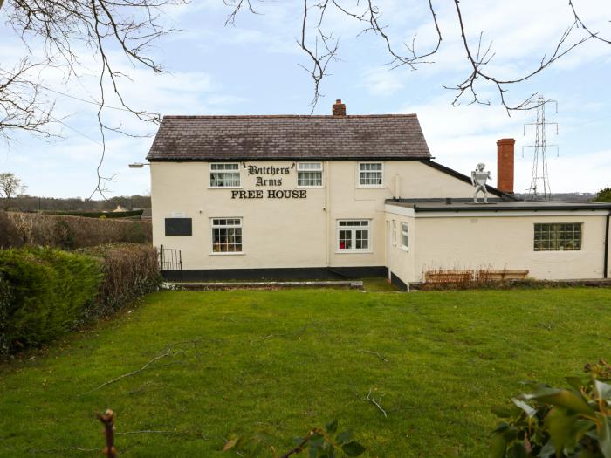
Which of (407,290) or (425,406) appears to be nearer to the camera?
(425,406)

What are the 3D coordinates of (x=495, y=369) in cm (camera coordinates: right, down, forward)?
(293, 217, 747)

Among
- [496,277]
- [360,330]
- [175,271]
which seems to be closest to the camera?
[360,330]

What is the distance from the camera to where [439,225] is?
54.6 feet

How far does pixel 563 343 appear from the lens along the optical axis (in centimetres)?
891

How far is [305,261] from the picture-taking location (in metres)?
22.0

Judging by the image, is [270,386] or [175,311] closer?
[270,386]

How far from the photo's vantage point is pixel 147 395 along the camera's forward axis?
21.6 ft

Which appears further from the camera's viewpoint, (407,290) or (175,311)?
(407,290)

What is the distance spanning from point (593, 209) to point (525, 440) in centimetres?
1824

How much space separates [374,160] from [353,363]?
1541 centimetres

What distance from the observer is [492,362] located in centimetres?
779

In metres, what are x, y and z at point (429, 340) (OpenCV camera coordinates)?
(2.35, 2.12, 9.17)

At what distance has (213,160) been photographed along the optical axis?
21656 mm

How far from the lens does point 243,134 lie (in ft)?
74.6

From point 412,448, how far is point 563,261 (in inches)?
566

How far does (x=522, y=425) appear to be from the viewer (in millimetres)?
1480

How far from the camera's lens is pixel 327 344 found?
29.1ft

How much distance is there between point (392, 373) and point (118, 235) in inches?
1082

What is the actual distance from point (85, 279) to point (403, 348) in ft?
23.2

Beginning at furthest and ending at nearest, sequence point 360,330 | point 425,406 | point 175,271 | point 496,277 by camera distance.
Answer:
point 175,271 > point 496,277 > point 360,330 > point 425,406

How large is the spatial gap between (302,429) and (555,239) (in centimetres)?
1483

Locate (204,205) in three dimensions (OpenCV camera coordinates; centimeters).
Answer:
(-453, -106, 2177)
